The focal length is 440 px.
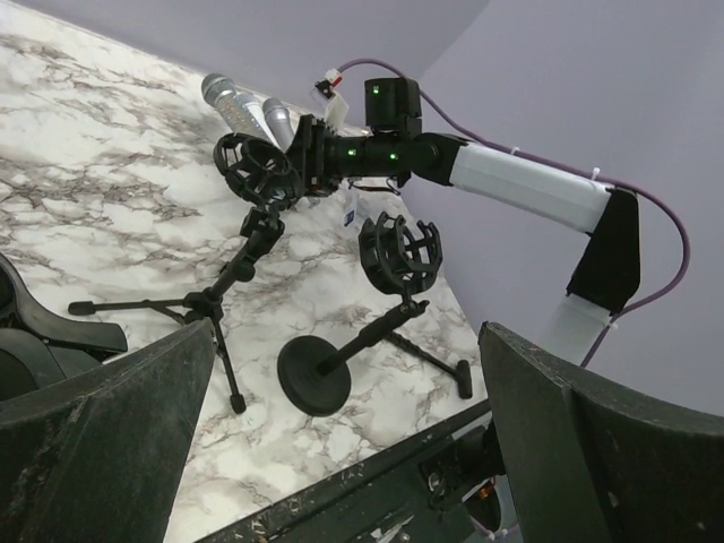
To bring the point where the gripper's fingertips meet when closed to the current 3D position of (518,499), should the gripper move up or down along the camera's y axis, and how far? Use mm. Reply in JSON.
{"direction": "down", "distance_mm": 39}

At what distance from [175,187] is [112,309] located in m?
0.218

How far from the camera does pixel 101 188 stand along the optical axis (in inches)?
20.57

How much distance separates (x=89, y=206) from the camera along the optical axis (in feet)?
1.641

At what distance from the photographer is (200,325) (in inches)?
5.50

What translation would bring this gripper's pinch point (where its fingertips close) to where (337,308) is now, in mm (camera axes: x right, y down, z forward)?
(-36, 30, 545)

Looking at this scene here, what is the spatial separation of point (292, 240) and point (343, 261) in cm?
10.5

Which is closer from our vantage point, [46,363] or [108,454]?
[108,454]

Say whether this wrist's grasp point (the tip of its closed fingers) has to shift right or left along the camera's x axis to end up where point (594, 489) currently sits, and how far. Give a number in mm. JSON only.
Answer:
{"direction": "right", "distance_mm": 46}

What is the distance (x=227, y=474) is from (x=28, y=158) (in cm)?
40.4

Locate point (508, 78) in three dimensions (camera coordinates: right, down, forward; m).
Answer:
(0.306, -0.423, 0.938)

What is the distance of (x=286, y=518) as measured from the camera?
46.0cm

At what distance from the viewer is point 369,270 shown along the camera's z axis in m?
0.465

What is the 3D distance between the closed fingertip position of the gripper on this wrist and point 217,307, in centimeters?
34.7

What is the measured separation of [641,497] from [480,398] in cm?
80.3

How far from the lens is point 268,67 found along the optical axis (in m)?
0.861

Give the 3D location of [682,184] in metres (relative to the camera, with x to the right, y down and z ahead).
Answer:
(0.540, -0.156, 0.745)

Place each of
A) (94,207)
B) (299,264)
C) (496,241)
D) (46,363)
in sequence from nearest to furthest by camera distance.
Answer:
1. (46,363)
2. (94,207)
3. (299,264)
4. (496,241)

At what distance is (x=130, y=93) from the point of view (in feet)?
2.114

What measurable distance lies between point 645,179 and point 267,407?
0.743 metres

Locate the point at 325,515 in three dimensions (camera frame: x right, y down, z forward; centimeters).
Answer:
(-4.4, 26.5, 49.0)

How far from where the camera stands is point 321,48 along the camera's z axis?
87.5 centimetres

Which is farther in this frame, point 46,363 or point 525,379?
point 46,363

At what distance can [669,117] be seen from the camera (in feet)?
2.481

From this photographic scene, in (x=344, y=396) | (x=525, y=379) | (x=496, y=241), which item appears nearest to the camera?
(x=525, y=379)

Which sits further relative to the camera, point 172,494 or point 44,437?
point 172,494

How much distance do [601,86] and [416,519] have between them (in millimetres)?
810
